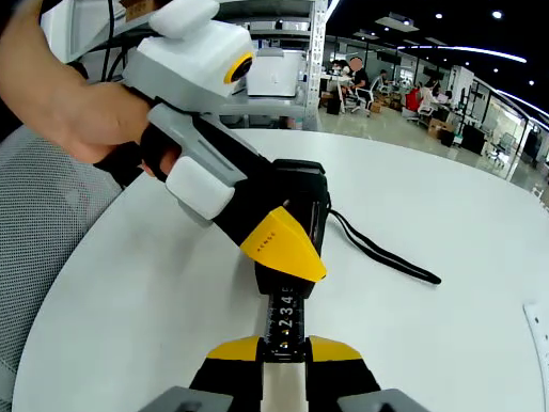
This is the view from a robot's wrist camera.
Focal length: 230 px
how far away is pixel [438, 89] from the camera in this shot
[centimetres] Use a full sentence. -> The range from the camera to pixel [438, 89] is 366.0 centimetres.
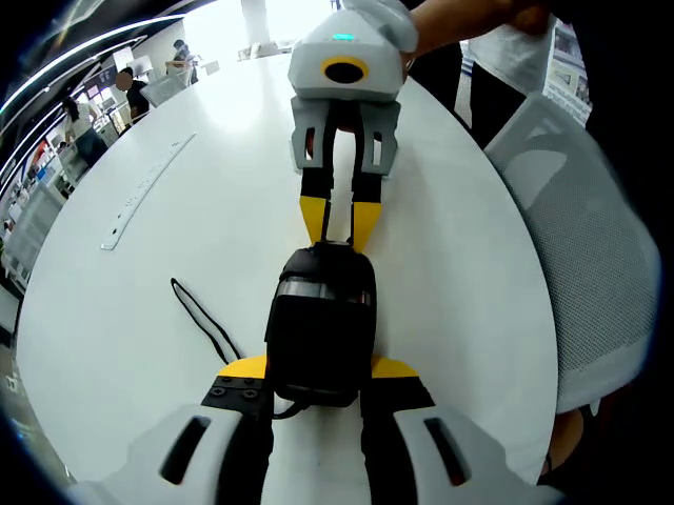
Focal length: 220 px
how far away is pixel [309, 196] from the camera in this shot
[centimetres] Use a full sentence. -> The range from the camera to pixel [309, 196] is 16.4 centimetres.
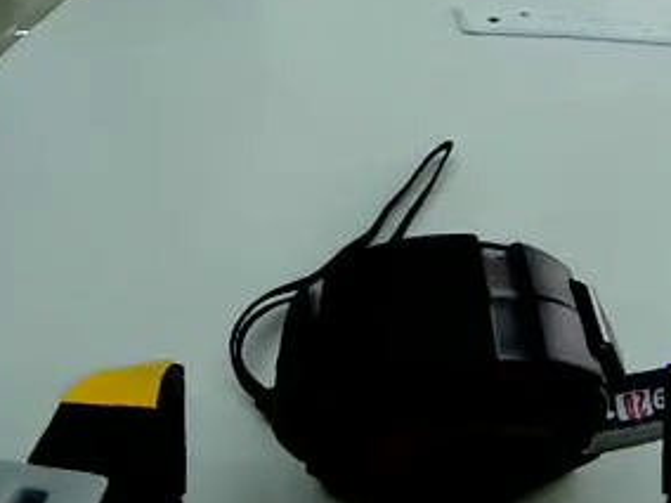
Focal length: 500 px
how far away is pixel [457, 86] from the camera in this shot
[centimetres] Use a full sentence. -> The range from the camera to pixel [457, 86] is 30.2 centimetres.
